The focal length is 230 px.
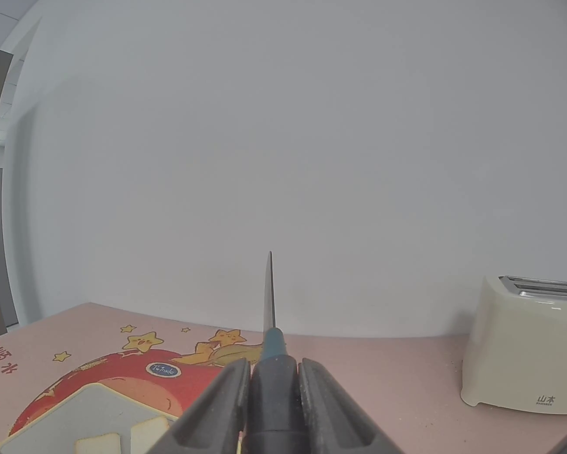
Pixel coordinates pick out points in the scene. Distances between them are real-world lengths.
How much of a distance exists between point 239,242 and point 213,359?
0.227 metres

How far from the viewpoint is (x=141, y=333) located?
15.79 inches

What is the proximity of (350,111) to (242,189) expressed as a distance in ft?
0.848

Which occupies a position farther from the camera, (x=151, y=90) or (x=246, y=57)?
(x=151, y=90)

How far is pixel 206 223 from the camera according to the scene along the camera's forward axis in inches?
18.02

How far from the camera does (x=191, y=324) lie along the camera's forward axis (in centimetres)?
46.4

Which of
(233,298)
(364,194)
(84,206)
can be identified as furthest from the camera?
(84,206)

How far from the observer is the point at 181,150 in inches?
18.32

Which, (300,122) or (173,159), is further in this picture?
(173,159)

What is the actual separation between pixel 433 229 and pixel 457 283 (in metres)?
0.124

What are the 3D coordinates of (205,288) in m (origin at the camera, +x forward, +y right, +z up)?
(0.462, -0.171, -0.132)

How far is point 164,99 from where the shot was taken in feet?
1.541

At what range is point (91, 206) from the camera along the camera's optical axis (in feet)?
1.718

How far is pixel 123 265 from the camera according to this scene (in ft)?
1.655

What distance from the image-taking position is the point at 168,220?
47.5cm

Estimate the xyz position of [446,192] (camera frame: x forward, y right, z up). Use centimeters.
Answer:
(37.7, 31.1, 7.0)

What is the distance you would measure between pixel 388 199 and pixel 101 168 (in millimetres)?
713
